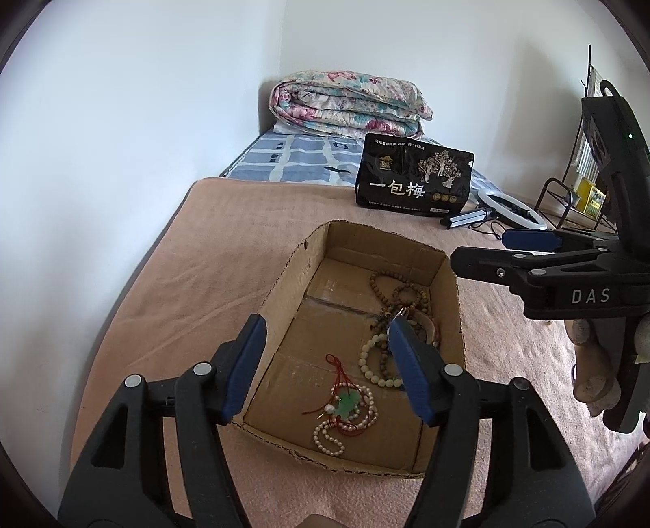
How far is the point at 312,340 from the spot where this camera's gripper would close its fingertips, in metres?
0.128

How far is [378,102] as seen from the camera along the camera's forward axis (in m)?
0.942

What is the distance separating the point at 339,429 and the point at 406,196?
16.79 inches

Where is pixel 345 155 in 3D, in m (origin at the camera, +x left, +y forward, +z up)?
(-0.064, 0.795, 0.338)

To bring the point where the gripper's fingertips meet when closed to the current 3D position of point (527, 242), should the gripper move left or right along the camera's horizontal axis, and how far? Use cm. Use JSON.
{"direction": "right", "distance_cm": 17.3}

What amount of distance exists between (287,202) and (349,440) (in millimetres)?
412

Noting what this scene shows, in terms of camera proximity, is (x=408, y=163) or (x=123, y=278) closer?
(x=123, y=278)

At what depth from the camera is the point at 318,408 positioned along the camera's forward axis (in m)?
0.189

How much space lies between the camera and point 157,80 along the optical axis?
0.844 ft

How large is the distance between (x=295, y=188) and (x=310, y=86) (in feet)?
2.199

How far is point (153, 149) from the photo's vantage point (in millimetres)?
310

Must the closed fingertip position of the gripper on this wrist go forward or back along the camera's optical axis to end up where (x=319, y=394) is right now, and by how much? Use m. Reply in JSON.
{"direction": "forward", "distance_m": 0.069}

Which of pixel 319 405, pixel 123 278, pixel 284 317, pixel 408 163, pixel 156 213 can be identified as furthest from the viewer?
pixel 408 163

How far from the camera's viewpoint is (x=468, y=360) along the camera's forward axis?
0.781 feet

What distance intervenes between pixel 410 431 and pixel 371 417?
0.040 meters

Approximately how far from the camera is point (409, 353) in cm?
8.6

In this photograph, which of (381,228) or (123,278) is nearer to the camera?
(123,278)

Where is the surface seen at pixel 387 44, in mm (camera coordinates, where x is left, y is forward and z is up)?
(-376, 1091, 1296)

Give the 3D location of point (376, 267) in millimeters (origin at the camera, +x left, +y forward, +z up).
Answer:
(-69, 335, -15)

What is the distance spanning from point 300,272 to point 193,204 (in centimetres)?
29.4

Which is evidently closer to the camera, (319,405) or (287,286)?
(319,405)

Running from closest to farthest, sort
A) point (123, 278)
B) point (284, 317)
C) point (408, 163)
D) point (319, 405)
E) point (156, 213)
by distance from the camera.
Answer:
point (319, 405), point (284, 317), point (123, 278), point (156, 213), point (408, 163)

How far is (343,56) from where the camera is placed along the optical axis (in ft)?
3.788

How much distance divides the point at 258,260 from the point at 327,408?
217mm

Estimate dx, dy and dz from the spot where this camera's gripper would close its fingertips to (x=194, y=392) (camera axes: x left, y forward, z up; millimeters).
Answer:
(42, -67, -9)

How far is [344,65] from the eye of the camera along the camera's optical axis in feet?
3.918

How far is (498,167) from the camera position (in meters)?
1.582
